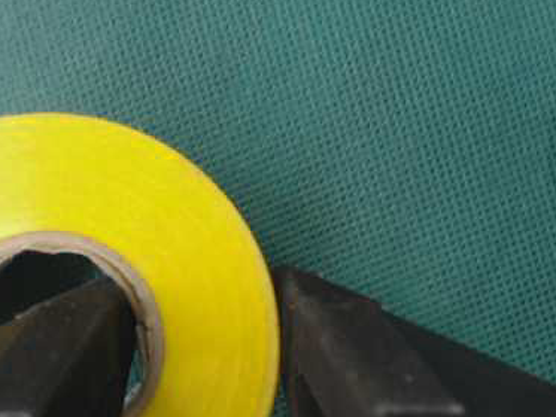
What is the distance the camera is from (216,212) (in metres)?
0.145

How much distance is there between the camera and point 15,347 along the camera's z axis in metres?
0.109

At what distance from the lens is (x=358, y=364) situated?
0.105m

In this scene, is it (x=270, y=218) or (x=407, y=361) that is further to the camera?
(x=270, y=218)

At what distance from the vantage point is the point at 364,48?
0.570 feet

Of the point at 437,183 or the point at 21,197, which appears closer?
the point at 21,197

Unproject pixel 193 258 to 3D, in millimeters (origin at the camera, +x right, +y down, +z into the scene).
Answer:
(-13, 7, 145)

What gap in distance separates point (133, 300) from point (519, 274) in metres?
0.069

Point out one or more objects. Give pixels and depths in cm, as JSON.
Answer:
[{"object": "yellow roll", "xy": [196, 277], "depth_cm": 14.5}]

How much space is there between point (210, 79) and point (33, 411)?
9.3cm

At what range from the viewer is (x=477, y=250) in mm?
172

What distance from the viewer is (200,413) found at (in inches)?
5.63

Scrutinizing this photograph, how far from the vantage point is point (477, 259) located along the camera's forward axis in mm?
172

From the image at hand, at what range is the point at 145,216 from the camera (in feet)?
0.475

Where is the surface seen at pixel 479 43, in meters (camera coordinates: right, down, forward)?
(0.035, -0.028, 0.174)

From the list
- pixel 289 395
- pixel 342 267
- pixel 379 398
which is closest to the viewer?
pixel 379 398

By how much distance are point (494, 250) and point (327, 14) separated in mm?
51
